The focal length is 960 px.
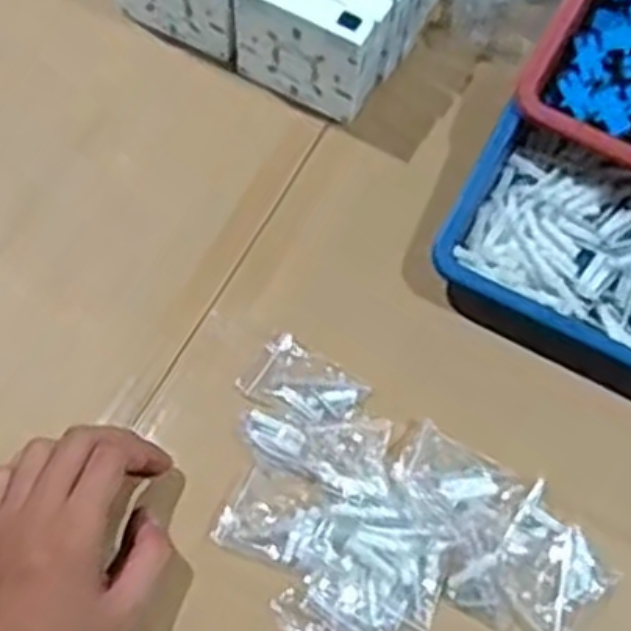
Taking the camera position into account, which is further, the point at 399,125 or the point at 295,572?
the point at 399,125

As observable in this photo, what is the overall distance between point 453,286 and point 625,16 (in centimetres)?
19.0

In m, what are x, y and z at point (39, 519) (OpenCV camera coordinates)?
(-0.138, 0.102, 0.474)

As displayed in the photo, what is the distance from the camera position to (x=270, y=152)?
24.80 inches

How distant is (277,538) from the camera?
20.50 inches

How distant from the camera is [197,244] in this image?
1.958ft

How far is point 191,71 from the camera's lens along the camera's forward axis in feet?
2.18

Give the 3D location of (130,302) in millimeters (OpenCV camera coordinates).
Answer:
(-114, -8, 583)

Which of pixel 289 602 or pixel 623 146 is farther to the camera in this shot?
pixel 623 146

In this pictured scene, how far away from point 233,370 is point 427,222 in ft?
0.52

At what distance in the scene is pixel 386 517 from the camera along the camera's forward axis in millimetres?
514

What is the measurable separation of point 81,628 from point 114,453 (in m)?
0.09

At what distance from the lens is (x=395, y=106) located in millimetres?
648

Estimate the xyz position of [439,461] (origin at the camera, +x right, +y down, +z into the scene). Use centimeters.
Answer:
(6.8, 8.1, 53.5)

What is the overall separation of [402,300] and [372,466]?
11.4 cm

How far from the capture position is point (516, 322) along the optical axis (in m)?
0.58

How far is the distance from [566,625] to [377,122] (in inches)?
13.07

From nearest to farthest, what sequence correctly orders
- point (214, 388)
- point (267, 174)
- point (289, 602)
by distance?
point (289, 602)
point (214, 388)
point (267, 174)

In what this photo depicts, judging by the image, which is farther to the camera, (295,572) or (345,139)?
(345,139)

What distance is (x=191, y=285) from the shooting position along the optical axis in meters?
0.59

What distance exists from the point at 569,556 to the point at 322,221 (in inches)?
9.71

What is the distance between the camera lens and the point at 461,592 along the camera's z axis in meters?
0.51

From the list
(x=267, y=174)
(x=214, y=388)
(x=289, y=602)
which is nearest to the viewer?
(x=289, y=602)
